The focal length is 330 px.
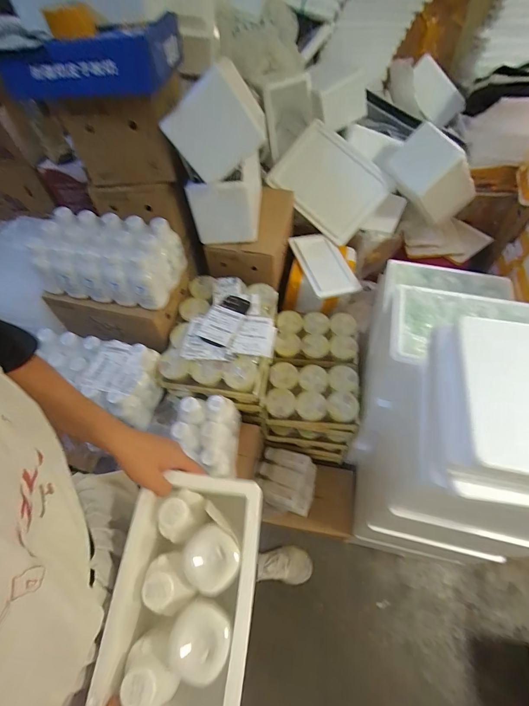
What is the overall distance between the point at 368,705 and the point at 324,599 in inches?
10.83

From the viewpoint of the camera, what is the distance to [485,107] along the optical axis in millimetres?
1203

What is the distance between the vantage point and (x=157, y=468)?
0.45 m

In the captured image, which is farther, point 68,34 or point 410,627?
point 410,627

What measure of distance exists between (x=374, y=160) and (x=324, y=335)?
0.65 metres

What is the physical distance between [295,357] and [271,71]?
96.4cm

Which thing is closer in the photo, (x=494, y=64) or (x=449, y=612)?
(x=449, y=612)

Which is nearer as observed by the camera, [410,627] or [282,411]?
[282,411]

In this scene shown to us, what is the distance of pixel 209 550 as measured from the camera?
0.43 m

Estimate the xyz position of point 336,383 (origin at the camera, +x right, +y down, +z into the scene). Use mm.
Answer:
(211, 91, 980)

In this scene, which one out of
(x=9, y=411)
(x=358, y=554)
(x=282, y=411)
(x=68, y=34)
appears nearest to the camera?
(x=9, y=411)

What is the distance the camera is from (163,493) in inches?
17.89

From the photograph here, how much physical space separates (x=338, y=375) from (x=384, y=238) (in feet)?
1.97

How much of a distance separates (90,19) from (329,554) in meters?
1.58

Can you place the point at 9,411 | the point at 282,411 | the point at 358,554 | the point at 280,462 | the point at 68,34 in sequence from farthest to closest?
the point at 358,554, the point at 280,462, the point at 282,411, the point at 68,34, the point at 9,411

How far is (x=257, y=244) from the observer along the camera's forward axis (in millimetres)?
965

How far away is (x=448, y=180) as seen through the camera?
1063mm

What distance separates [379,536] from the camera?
3.368 feet

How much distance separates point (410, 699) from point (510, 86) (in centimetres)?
193.4

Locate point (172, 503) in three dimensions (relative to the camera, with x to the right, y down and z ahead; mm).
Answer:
(-124, 204, 451)

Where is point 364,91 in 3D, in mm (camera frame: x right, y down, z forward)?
(360, -939, 1192)

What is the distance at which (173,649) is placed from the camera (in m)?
0.39

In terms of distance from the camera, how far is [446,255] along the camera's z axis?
1343 millimetres
